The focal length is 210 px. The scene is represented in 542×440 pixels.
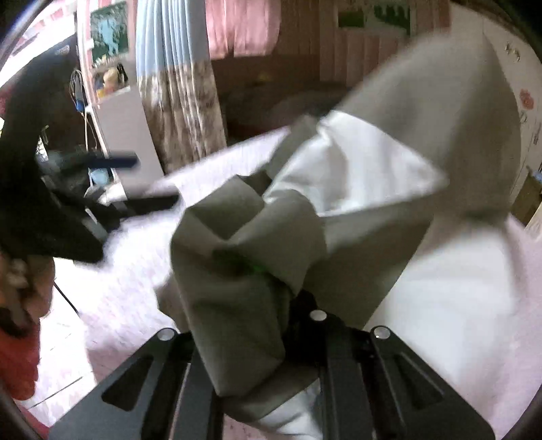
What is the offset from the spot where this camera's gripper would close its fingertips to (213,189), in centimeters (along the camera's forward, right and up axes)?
(18.8, -9.4, 9.0)

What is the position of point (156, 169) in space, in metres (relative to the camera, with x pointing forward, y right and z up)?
(1.301, -0.834, 0.384)

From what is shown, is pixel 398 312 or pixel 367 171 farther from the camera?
pixel 398 312

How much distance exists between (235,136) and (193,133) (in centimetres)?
108.3

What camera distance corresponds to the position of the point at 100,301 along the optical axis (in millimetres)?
172

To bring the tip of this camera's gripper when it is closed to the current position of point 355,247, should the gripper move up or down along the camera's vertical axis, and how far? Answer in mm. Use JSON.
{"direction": "up", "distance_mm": 22}

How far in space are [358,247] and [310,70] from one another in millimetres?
3700

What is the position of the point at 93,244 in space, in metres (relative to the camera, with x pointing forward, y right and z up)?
(0.068, -0.081, -0.010)

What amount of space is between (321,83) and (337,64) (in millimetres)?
679

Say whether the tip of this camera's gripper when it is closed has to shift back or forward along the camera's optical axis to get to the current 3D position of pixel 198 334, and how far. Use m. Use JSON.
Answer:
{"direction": "back", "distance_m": 0.075}

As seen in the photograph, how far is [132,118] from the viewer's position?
0.976 meters

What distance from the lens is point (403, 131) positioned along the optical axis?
92 millimetres

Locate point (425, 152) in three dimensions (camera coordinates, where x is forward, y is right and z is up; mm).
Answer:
(92, 88, 41)

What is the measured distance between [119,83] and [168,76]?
75.5cm

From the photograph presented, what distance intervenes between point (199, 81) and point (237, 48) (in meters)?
1.691

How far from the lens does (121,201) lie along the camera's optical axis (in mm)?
98

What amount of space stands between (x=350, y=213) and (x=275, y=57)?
125.36 inches

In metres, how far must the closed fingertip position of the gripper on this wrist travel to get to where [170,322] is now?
0.120

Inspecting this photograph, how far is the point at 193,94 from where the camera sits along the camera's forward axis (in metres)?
1.014

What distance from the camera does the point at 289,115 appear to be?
1.531 m

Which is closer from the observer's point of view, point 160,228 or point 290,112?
point 160,228

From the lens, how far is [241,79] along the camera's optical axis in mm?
2146

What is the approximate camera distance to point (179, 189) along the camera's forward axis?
0.325m

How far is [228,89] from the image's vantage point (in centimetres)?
209.7

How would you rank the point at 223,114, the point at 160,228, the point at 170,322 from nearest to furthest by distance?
the point at 170,322 → the point at 160,228 → the point at 223,114

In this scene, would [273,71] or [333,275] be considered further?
[273,71]

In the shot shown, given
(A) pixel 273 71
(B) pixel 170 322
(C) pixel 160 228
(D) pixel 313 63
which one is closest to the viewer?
(B) pixel 170 322
